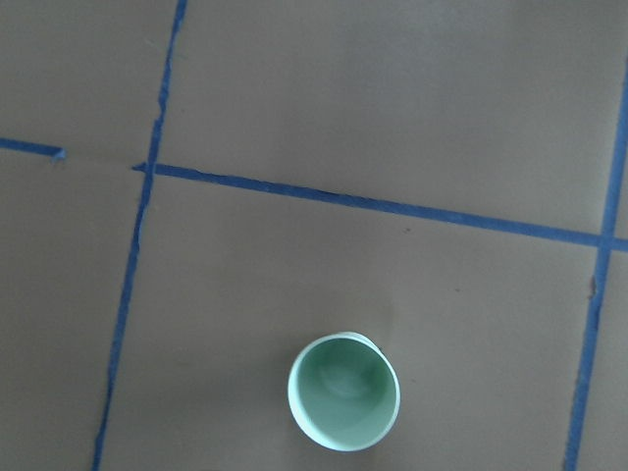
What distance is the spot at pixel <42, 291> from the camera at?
About 43.2 centimeters.
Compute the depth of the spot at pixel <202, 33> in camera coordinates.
About 42.5 centimeters.
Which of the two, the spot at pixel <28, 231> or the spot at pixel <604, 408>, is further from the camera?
The spot at pixel <28, 231>.
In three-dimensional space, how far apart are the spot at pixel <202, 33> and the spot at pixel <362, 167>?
About 19.7 centimeters.
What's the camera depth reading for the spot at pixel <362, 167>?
About 40.0 centimeters.
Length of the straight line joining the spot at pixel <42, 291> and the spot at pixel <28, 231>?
About 6.1 centimeters.
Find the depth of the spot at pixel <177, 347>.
About 41.3 centimeters.
